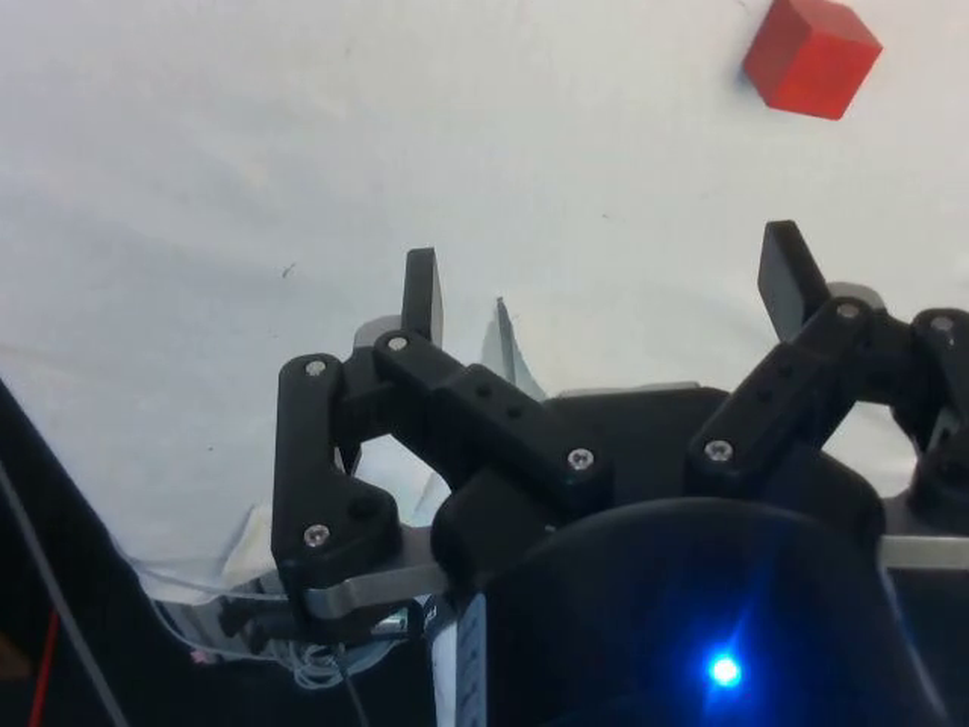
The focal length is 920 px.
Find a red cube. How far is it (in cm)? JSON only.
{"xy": [812, 53], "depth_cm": 51.3}
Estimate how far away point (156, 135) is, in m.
0.561
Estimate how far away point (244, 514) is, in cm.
85.8
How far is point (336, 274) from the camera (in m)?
0.656
